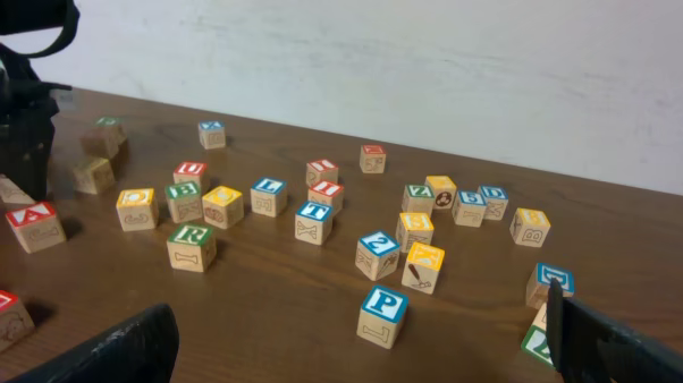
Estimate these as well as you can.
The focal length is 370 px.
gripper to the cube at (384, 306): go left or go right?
That's right.

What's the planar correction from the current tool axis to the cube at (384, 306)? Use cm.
Shift 1.7 cm to the right and 11.5 cm down.

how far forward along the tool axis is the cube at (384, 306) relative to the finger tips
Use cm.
Roughly 14.7 cm.

